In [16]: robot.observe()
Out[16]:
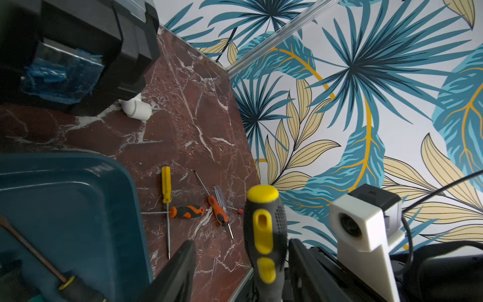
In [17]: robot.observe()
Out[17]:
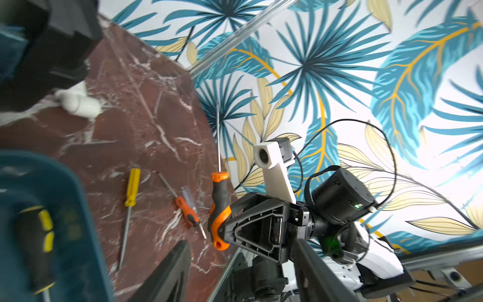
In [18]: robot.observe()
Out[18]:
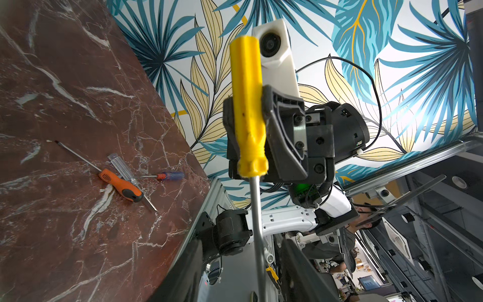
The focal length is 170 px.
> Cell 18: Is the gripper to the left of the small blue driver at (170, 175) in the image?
No.
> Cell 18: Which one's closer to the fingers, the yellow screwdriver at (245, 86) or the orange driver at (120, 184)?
The yellow screwdriver.
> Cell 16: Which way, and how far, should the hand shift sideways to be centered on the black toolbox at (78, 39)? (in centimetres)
Left by 14.8 centimetres.
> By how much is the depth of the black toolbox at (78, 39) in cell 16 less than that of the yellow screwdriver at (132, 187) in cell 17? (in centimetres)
15.9 centimetres.
